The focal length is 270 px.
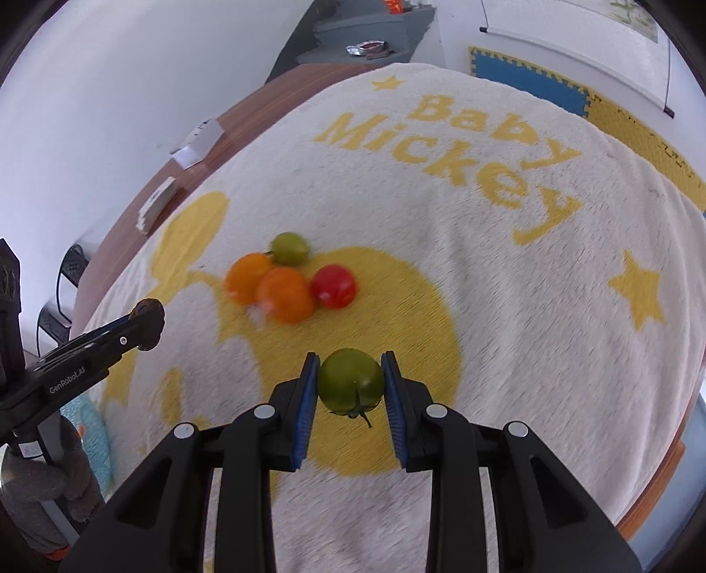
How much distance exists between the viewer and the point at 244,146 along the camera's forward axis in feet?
1.24

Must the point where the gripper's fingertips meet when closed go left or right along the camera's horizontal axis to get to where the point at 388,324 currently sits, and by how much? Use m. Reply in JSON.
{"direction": "right", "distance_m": 0.022}

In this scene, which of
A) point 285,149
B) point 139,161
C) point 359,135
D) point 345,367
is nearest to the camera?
point 345,367

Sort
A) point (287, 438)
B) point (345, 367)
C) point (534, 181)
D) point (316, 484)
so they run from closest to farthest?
point (287, 438), point (345, 367), point (316, 484), point (534, 181)

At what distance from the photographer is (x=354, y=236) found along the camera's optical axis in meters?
0.20

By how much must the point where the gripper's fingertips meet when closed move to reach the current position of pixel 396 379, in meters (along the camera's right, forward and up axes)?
(0.016, -0.032, 0.003)

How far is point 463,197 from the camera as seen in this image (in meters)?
0.19

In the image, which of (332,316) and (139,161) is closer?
(332,316)

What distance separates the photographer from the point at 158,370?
0.722ft

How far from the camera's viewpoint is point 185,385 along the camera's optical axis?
19.9cm

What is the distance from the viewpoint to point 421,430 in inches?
2.82

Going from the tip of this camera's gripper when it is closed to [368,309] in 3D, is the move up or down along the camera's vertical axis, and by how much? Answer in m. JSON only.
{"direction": "up", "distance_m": 0.025}

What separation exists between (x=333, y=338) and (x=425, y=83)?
0.36 m

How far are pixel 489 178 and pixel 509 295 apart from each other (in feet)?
0.34

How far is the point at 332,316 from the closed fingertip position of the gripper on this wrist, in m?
0.06

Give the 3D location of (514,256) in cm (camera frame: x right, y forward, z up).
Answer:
(10.7, 15.4, 2.3)

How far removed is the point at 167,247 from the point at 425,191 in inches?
13.29

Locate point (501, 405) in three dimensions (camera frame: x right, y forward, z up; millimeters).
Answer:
(81, 121, -62)

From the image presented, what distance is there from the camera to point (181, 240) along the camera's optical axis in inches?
12.02

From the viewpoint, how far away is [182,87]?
1110 mm

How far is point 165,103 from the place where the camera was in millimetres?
1120

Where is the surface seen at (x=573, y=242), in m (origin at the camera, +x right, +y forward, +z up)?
(0.155, 0.140, 0.034)

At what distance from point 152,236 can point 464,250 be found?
0.45 m

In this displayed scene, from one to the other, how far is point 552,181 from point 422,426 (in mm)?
216

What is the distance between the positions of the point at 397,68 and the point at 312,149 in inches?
9.61

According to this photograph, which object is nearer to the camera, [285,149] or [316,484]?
[316,484]

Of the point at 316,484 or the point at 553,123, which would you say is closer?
the point at 316,484
